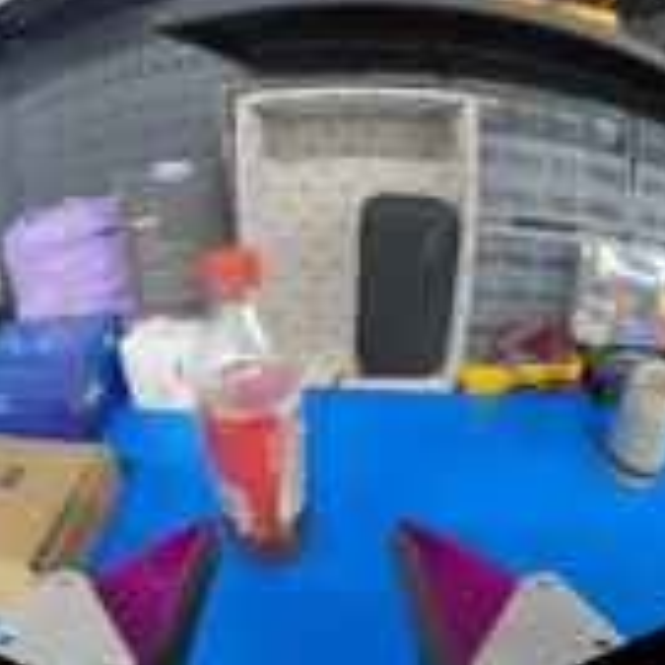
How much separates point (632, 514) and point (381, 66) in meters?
0.68

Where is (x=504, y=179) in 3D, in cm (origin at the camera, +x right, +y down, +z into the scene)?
(22.1, -19.5, 49.3)

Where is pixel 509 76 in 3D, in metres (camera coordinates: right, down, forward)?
(0.287, -0.408, 0.549)

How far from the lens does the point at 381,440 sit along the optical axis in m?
0.44

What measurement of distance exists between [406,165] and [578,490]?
1.324ft

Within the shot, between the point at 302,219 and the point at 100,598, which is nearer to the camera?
the point at 100,598

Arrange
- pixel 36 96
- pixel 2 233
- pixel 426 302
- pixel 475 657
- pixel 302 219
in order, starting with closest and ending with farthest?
pixel 475 657
pixel 426 302
pixel 302 219
pixel 36 96
pixel 2 233

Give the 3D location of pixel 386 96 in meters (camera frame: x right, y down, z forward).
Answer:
(0.058, -0.240, 0.387)

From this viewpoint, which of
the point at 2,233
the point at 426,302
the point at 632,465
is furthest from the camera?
the point at 2,233

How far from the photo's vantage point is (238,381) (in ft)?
0.75

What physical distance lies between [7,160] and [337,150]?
743 mm

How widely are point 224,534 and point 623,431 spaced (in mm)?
389

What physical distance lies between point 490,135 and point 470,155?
10.8 cm

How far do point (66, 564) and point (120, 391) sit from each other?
0.30 m

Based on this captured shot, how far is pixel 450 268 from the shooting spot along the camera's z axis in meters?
0.46

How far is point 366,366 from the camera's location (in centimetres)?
52.2

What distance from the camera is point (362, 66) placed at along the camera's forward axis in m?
0.58

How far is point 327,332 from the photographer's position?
587 mm

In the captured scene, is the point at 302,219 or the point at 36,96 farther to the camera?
the point at 36,96

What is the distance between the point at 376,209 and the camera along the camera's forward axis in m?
0.43

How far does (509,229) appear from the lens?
20.35 inches

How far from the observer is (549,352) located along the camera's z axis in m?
0.51

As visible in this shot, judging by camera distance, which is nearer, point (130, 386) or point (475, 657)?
point (475, 657)
